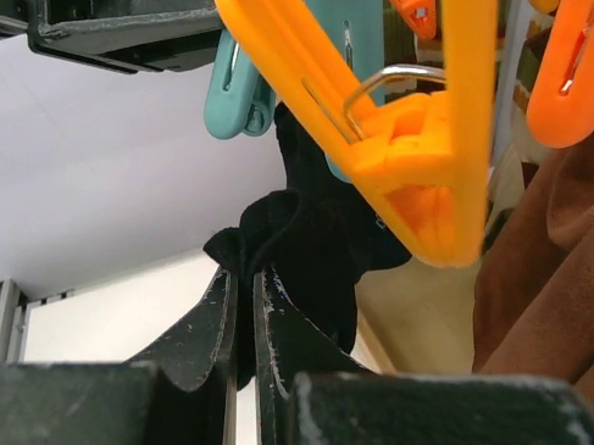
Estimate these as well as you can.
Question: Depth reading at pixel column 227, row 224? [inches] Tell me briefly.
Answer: 28.7 in.

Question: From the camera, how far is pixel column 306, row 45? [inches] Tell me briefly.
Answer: Roughly 3.8 in from the viewpoint.

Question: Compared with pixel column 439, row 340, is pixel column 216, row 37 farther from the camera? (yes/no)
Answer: no

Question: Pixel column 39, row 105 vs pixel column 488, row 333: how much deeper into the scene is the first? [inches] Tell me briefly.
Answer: Pixel column 39, row 105 is farther by 4.7 in.

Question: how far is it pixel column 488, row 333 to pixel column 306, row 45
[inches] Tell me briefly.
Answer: That's roughly 14.4 in.

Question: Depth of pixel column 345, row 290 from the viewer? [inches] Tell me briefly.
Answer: 6.3 in, roughly.

